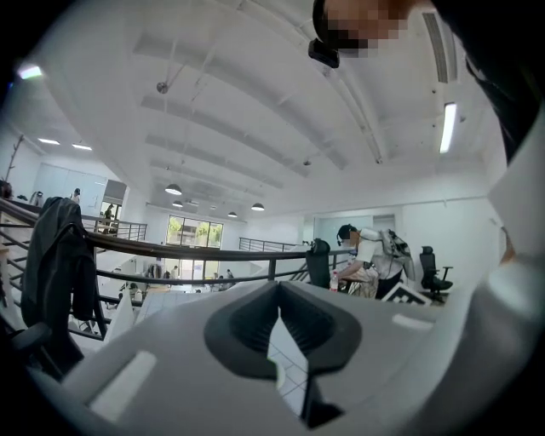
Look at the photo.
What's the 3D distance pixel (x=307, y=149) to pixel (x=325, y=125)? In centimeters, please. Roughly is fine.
100
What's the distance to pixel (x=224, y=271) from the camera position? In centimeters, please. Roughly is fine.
663
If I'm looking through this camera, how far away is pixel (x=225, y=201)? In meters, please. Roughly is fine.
6.65
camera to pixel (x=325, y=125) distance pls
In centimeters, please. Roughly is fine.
239
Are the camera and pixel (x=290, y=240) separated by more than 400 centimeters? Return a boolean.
True
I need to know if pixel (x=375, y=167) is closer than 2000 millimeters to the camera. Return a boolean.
False
